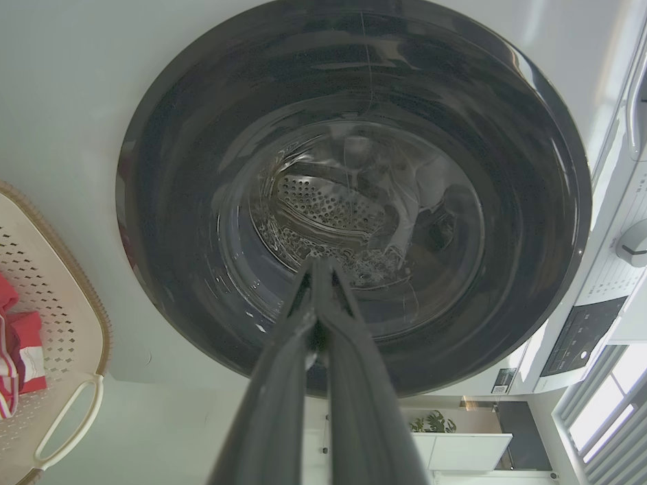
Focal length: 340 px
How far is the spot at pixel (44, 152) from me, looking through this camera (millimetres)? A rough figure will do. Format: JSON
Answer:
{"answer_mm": 333}
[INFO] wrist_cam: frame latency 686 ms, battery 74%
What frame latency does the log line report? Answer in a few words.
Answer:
686 ms
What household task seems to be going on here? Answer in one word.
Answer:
Laundry
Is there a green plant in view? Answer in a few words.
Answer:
Yes, there is
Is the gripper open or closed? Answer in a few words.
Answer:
It looks closed
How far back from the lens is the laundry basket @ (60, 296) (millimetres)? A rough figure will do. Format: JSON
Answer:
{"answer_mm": 390}
